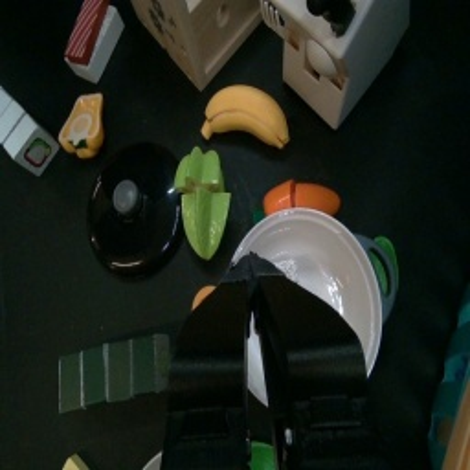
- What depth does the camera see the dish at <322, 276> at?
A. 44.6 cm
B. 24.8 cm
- B
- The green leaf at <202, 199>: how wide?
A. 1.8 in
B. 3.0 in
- A
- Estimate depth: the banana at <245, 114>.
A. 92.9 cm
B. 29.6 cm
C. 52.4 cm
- B
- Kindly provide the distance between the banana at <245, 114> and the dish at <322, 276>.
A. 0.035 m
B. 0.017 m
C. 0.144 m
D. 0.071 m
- C
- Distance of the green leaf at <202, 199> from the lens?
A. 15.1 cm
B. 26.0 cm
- B
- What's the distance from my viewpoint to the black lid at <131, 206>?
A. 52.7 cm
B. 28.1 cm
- B
